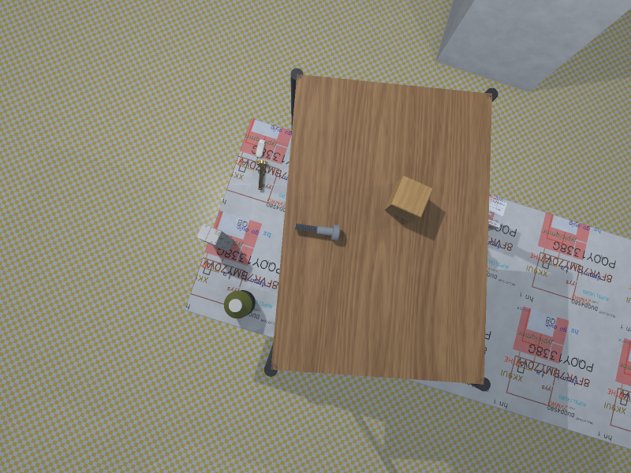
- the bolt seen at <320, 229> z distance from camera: 20 in
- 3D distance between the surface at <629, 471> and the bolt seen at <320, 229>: 86 in
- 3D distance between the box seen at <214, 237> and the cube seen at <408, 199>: 21 in
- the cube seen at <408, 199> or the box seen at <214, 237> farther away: The box
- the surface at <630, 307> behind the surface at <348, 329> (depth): 24 in
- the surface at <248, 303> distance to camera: 39 in
